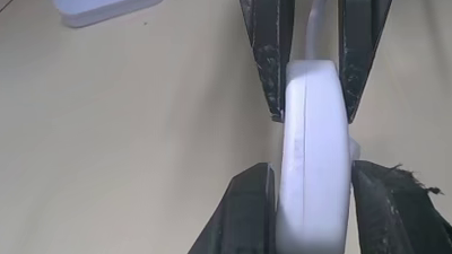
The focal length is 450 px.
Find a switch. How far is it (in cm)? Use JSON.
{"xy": [313, 151], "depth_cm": 9.1}
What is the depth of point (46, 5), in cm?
32.4
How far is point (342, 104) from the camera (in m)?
0.101
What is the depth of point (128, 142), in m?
0.224
